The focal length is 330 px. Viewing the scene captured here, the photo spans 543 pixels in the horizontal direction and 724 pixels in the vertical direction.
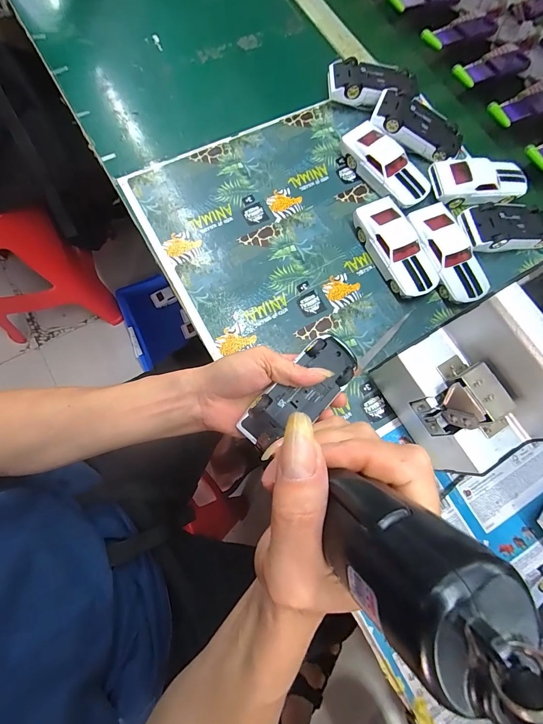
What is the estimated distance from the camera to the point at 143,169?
426 millimetres

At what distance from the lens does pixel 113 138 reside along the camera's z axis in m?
0.44

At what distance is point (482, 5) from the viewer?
50.3cm

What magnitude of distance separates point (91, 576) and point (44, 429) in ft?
0.59

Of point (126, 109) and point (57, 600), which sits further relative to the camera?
point (126, 109)

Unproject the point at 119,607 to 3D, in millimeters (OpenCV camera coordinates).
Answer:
(-173, 280, 374)

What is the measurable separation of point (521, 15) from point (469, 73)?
0.520 feet

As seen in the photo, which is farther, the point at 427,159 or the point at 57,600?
the point at 427,159

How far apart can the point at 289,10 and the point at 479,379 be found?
63.5cm

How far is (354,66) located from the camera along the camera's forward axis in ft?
1.46

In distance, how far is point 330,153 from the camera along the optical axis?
44.8 centimetres

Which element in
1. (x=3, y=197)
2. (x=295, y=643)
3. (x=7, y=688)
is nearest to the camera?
(x=295, y=643)

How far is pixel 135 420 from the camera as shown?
304 millimetres

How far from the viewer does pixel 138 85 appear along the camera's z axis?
460mm

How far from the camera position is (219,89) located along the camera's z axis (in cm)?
48.8

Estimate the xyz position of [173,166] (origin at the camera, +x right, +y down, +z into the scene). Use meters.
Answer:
(-0.129, -0.258, 0.432)

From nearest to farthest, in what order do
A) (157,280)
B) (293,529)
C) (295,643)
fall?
(293,529)
(295,643)
(157,280)

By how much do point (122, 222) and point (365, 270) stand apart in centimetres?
111.0

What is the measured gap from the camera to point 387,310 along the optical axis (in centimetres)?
39.6

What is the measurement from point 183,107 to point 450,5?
45.3cm

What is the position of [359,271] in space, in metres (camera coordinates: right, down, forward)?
(0.110, -0.113, 0.407)

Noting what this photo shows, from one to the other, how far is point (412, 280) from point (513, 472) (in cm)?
23.8

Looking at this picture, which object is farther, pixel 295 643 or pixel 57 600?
pixel 57 600
